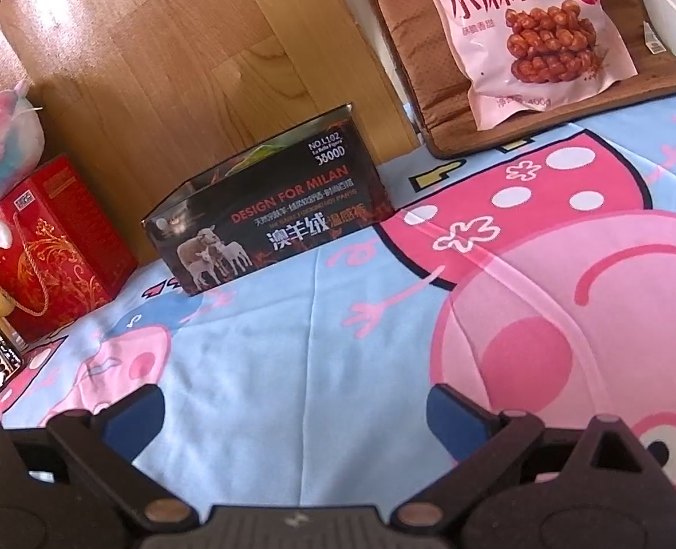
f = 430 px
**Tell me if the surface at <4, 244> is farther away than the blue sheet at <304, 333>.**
yes

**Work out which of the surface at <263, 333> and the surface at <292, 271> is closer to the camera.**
surface at <263, 333>

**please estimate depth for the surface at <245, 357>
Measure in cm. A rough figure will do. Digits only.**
26

